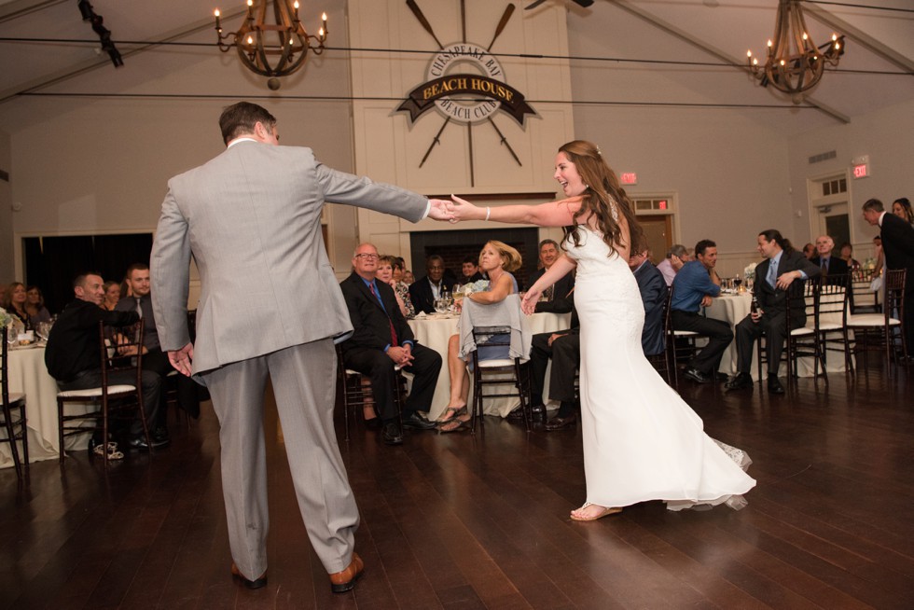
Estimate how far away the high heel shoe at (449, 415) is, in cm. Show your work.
Edges: (435, 422), (466, 405)
Actual span across the line of sight ≈ 24.6 cm
Apparent span = √((466 − 435)² + (422 − 405)²) = 35 px
Focal length ≈ 750 px
Distance = focal length × actual span / apparent span = 750 × 24.6 / 35 = 527.1 cm
